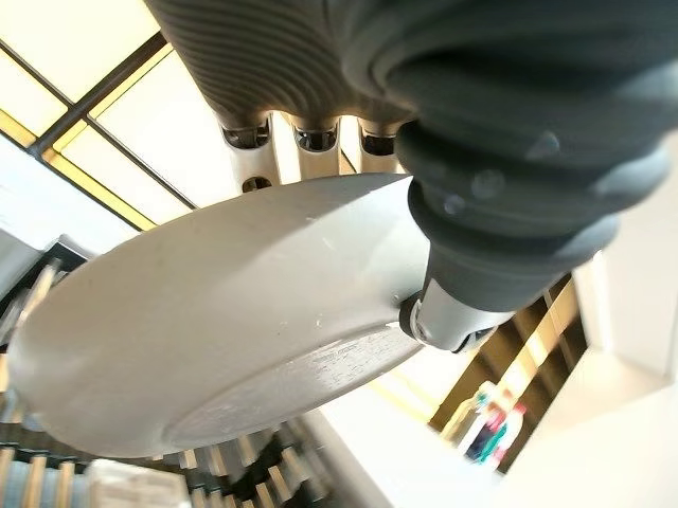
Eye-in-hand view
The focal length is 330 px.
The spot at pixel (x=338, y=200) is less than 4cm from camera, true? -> No.
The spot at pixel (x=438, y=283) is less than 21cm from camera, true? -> Yes.
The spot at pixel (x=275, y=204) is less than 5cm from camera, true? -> No.
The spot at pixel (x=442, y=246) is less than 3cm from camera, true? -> No.
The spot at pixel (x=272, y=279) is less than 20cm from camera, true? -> Yes.
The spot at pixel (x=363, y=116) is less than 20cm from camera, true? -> Yes.
